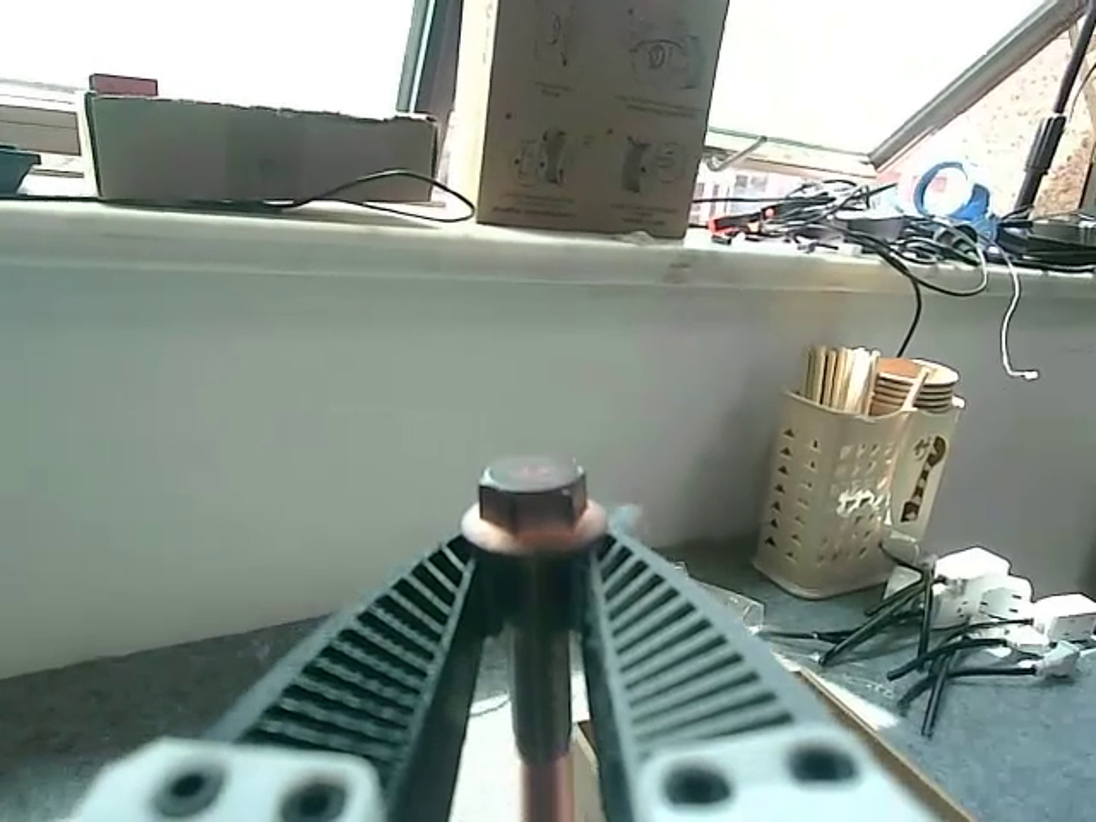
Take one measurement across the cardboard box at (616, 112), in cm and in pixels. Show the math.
Actual size: about 19.3 cm
Edge pixels: (456, 101), (705, 119)
Size in the image = sqrt((705 - 456)^2 + (119 - 101)^2) = 250 px
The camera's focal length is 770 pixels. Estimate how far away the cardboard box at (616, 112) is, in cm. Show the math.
Depth = focal length * actual size / size in the image = 770 * 19.3 / 250 = 59.4 cm
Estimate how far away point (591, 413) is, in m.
0.592
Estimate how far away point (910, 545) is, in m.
0.664
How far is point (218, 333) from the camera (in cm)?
44.0
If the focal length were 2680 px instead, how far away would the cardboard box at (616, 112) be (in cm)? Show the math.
Depth = focal length * actual size / size in the image = 2680 * 19.3 / 250 = 206.9 cm
